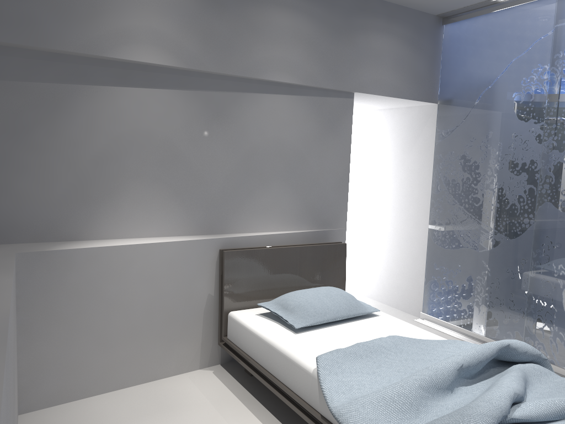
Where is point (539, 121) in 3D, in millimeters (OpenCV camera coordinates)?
(1881, -659, 3576)

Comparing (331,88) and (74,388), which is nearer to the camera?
(74,388)

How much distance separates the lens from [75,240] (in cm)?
298

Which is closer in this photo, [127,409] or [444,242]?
[127,409]

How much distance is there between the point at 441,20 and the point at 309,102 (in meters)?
1.58

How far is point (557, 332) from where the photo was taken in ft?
11.4

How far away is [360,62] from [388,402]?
2746mm

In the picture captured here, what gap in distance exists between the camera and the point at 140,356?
10.1ft

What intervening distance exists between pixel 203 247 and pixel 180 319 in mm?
497

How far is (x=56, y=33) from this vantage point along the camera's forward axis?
271 centimetres

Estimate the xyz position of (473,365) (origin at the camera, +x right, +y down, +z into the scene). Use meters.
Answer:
(0.87, 0.70, 2.25)

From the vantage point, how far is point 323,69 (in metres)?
3.70

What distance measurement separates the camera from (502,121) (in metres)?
3.83

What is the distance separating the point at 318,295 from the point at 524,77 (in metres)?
2.27

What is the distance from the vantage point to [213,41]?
3.20 m

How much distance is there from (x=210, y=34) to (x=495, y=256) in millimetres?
2744

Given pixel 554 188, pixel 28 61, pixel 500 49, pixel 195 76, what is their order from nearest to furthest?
1. pixel 28 61
2. pixel 195 76
3. pixel 554 188
4. pixel 500 49

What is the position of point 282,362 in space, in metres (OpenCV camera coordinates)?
(0.00, 0.82, 2.65)

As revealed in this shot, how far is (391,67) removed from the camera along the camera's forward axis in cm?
406

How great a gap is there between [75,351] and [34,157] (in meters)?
1.14

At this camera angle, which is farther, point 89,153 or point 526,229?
point 526,229

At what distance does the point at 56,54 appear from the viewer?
2.81 meters

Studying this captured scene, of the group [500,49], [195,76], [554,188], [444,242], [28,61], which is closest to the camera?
[28,61]
